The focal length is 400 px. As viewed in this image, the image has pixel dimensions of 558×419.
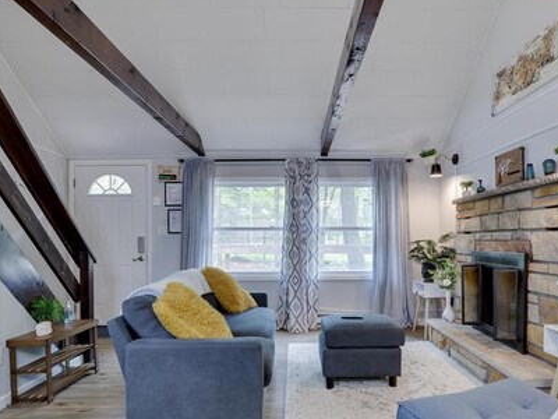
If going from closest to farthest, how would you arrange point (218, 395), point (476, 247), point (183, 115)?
1. point (218, 395)
2. point (476, 247)
3. point (183, 115)

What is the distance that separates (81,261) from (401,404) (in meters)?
3.14

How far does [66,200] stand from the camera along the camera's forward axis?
204 inches

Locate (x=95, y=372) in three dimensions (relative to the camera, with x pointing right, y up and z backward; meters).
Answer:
(-1.55, -1.39, -3.41)

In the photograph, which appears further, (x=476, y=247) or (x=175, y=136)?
(x=175, y=136)

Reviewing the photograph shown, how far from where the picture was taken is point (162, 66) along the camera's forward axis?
4.00 meters

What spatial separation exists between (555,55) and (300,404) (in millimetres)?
3088

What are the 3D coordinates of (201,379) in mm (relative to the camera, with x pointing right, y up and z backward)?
(-399, -894, -2053)

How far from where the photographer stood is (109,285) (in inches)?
202

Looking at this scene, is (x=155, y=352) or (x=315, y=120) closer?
(x=155, y=352)

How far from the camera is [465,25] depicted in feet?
12.0

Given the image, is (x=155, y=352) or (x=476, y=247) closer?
(x=155, y=352)

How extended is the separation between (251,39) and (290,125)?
1185mm

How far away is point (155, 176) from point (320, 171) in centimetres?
212

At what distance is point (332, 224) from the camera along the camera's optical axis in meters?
5.21

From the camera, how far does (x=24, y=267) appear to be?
121 inches

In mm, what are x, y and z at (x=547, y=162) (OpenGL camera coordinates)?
(1928, 331, -2711)

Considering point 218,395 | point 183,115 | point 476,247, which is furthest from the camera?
point 183,115

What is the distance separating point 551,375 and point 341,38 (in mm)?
3161

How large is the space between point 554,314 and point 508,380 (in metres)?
1.10

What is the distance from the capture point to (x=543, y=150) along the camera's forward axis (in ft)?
9.60

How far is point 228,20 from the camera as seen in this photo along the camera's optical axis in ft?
11.7

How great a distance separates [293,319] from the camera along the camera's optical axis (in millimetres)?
4790
